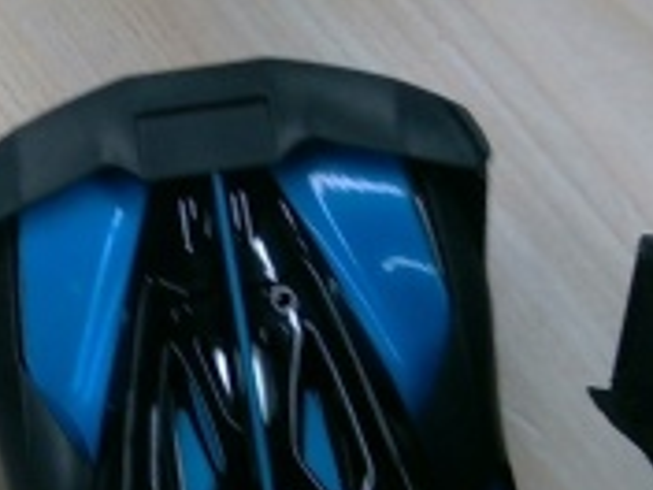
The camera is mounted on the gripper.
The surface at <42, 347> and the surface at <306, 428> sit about 1.3 in from each other.
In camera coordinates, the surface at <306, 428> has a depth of 3.6 in.
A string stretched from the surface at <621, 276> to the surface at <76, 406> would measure 3.7 in.
